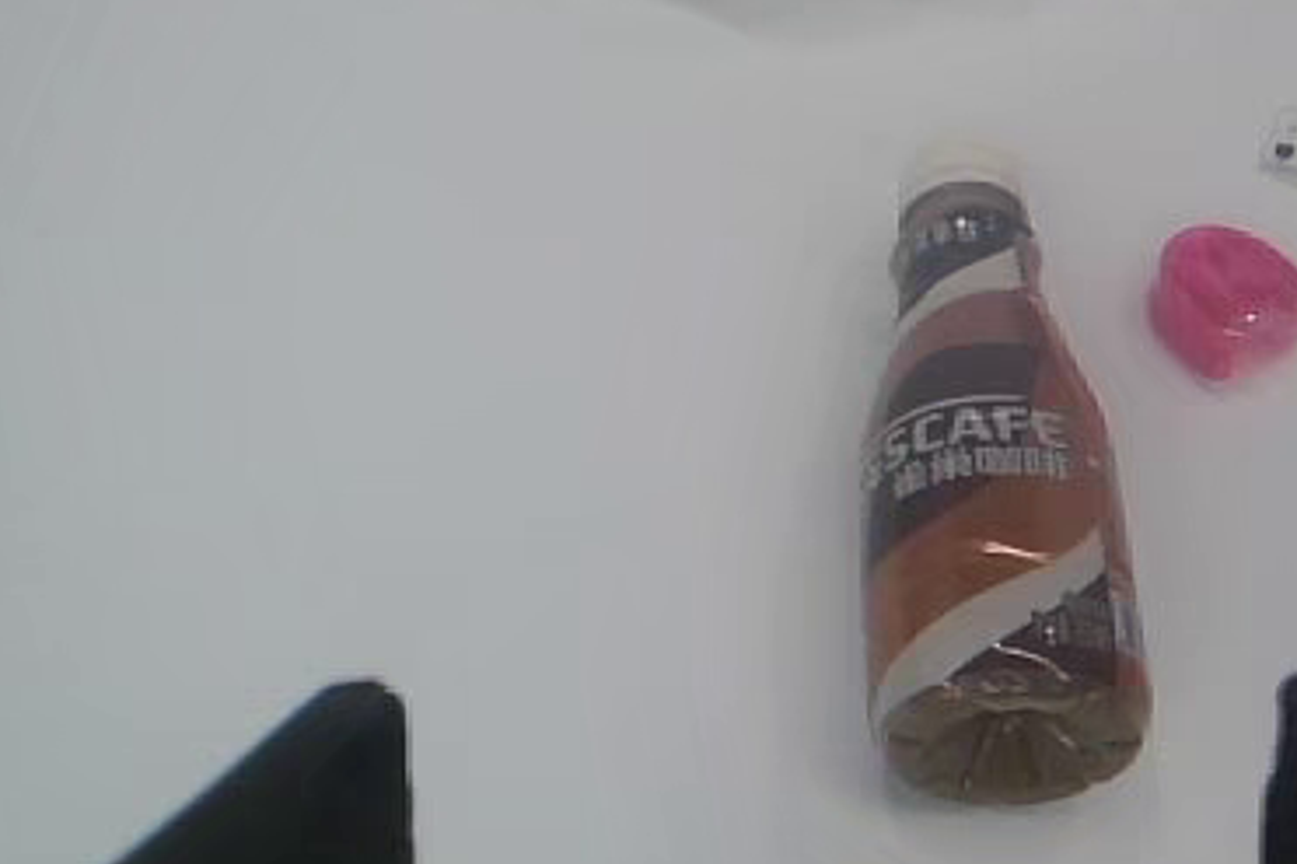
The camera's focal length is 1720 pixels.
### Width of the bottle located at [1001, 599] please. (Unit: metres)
0.053 metres

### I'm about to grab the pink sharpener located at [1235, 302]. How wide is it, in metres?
0.041 metres

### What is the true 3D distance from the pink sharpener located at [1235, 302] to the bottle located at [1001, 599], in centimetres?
14.3 centimetres

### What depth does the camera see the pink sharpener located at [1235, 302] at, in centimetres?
44.4 centimetres

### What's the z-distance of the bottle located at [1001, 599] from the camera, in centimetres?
33.8 centimetres

